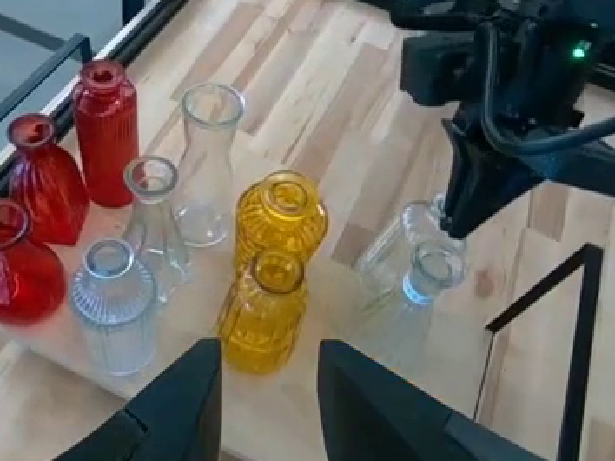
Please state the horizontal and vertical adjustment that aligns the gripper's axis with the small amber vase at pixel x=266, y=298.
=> Right: 16 mm, then down: 92 mm
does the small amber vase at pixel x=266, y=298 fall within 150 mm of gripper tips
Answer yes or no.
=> No
